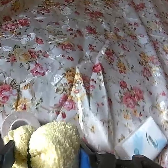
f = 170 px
Along the camera's viewing axis, the pale yellow fuzzy plush toy @ (48, 152) is 112 mm out.
The z-distance from the camera to the spot at (2, 105) is 210 mm.
The camera sees the spot at (67, 98) at a depth of 247 mm.
The distance between the lens and the spot at (92, 160) is 101 mm.
As far as I can tell, the spot at (50, 27) is 322 mm from the camera.
